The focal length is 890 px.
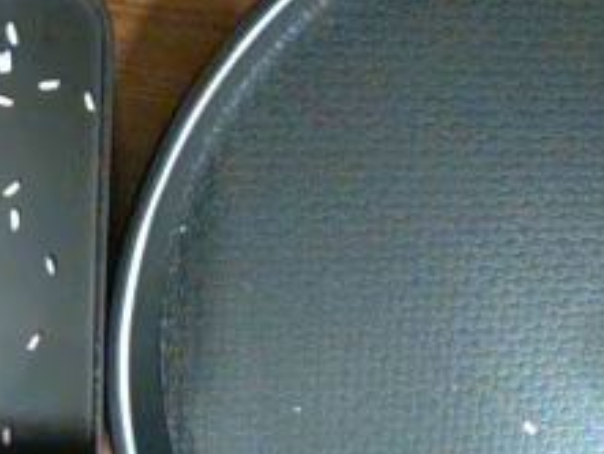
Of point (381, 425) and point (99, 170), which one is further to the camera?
point (381, 425)

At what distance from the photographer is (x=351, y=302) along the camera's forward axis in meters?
0.311

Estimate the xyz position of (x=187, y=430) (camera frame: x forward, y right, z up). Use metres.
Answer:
(0.318, -0.038, -0.070)

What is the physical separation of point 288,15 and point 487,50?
0.068 m

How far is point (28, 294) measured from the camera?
308 millimetres

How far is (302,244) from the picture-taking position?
12.03 inches

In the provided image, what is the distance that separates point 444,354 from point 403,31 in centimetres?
11.5

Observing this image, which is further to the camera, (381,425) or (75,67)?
(381,425)

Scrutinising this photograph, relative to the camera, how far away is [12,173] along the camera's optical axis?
299mm

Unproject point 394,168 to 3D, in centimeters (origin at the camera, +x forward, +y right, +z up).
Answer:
(30.0, 3.2, 2.0)

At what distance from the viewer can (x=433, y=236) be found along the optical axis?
30.7 centimetres

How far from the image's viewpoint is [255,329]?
31.2cm

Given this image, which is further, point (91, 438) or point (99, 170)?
point (91, 438)

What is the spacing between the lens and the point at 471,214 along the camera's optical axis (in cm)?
30.6

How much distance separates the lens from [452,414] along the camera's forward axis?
32.3 centimetres

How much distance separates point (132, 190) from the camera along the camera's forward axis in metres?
0.304

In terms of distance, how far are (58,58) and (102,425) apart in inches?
4.88

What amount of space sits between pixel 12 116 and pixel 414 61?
13.0 cm

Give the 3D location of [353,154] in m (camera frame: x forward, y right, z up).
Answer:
(0.299, 0.018, 0.025)
